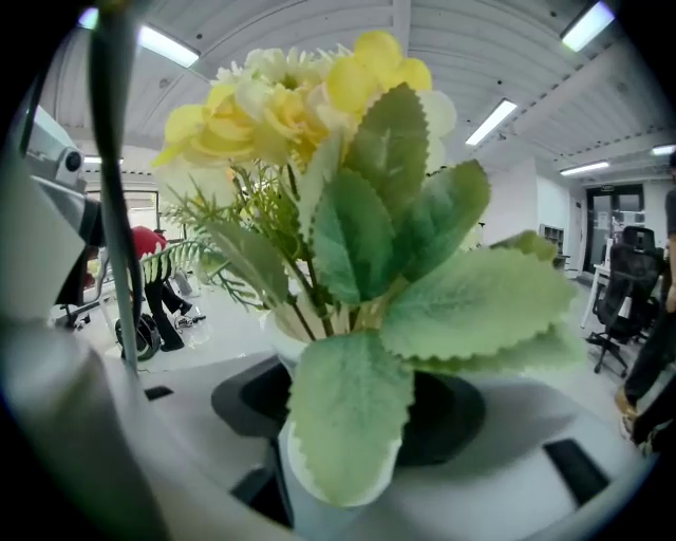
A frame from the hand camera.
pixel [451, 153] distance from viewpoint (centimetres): 284.1
